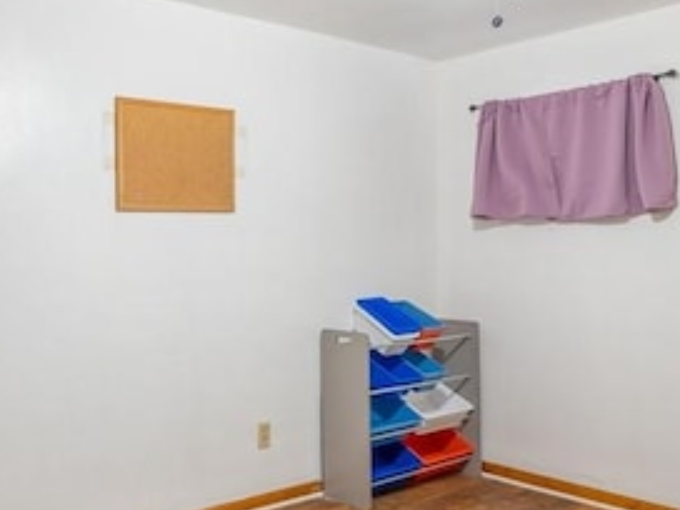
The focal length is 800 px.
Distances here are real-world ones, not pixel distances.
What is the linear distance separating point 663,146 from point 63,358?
8.62 feet

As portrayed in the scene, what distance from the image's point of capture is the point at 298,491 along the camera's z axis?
3.67 m

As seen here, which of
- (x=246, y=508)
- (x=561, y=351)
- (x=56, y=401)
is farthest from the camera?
(x=561, y=351)

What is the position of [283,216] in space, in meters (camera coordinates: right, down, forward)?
(-0.27, -0.17, 3.68)

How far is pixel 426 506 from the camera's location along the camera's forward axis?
3692 mm

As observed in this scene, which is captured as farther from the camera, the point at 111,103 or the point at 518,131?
the point at 518,131

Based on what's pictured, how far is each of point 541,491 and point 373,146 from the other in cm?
188

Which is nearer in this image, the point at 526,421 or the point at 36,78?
the point at 36,78

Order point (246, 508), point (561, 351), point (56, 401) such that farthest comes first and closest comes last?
point (561, 351) > point (246, 508) > point (56, 401)

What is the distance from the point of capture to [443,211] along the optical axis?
14.9 ft

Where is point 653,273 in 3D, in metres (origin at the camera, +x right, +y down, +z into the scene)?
(1.32, 0.10, 3.78)

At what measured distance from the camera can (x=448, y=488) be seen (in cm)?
401

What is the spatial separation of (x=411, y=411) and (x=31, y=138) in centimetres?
215

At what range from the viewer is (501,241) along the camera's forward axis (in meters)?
4.30

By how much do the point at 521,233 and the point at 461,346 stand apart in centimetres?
64

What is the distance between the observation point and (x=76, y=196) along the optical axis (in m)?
2.89

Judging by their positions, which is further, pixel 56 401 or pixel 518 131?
pixel 518 131

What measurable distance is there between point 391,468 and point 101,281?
1.70 m

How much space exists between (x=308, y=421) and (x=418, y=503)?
63cm

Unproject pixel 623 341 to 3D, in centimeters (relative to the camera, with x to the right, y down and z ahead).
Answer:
(123, 41, 386)

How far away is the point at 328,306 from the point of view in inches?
153

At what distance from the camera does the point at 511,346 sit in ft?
13.9

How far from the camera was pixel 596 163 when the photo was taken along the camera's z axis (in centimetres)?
392
